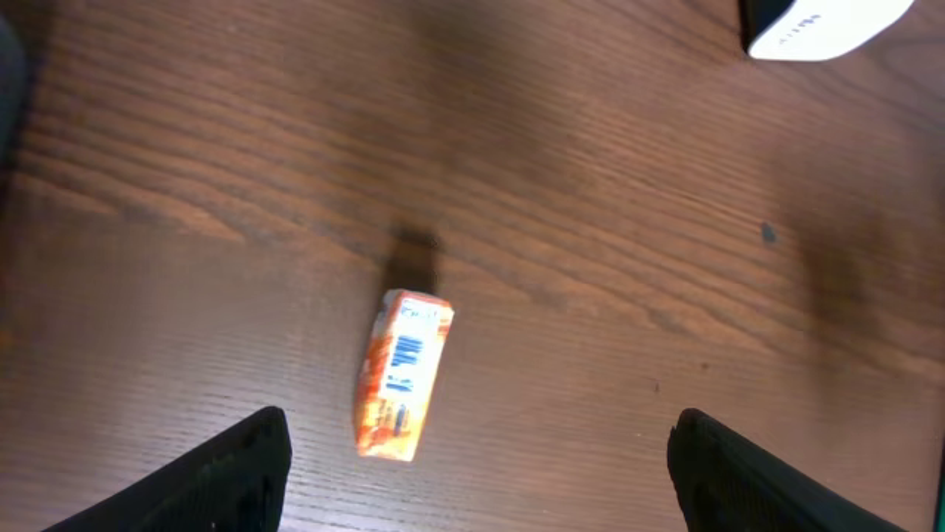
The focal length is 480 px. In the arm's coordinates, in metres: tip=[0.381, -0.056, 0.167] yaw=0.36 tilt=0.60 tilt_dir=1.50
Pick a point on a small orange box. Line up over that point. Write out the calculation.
Small orange box: at (415, 318)
Where the gripper would land: (398, 363)
Gap right in the image ≈ 0.006 m
Gap up in the image ≈ 0.020 m
Image right, in the arm's axes = (cos(yaw), sin(yaw)) = (cos(0.36), sin(0.36)) = (0.936, 0.352)
Image up, in the arm's axes = (-sin(yaw), cos(yaw)) = (-0.352, 0.936)
Move = gap right × image right + gap up × image up = 0.006 × (0.936, 0.352) + 0.020 × (-0.352, 0.936) = (-0.001, 0.021) m
Goal = tip + move = (0.381, -0.056) + (-0.001, 0.021) = (0.380, -0.035) m
Distance to move = √((-0.001)² + 0.021²) = 0.021 m
Already lined up (within 0.02 m)? 0.021 ≥ 0.02, so no
